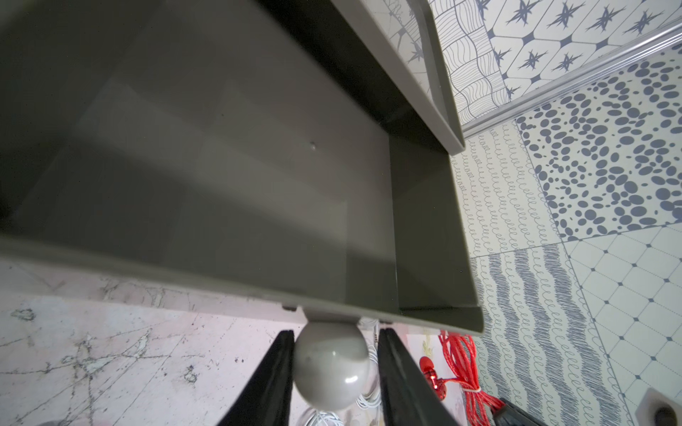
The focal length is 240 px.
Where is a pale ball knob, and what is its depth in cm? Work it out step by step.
Pixel: (330, 349)
Opposite edges: (293, 365), (369, 368)
Apparent size = √((369 − 293)² + (368 − 365)²) = 76 px
True size ≈ 2.7 cm
Depth = focal length × true size ÷ apparent size = 240 × 2.7 ÷ 76 = 8.5 cm
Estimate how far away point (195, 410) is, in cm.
19.5
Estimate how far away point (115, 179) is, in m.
0.080
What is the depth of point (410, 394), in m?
0.064
